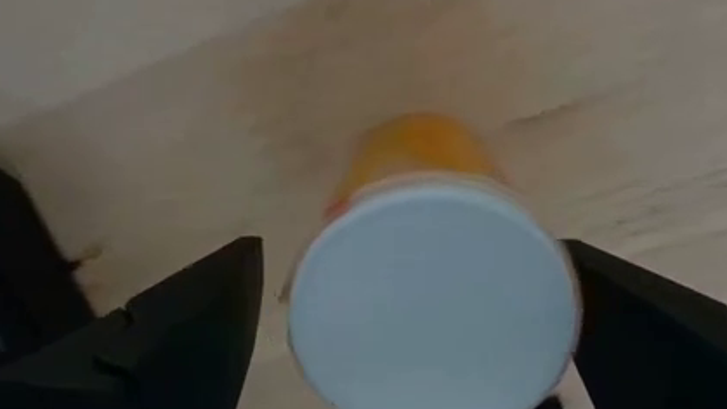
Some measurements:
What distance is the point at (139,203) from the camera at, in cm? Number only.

15.5

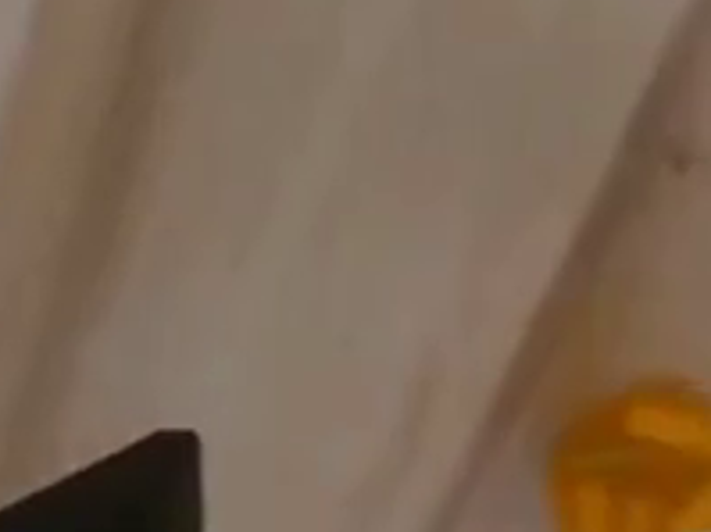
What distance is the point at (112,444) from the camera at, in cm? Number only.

18.9

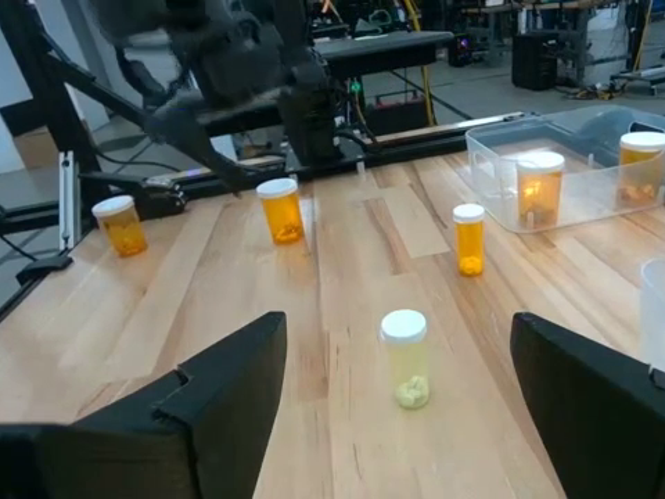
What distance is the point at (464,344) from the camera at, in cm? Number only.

33.1

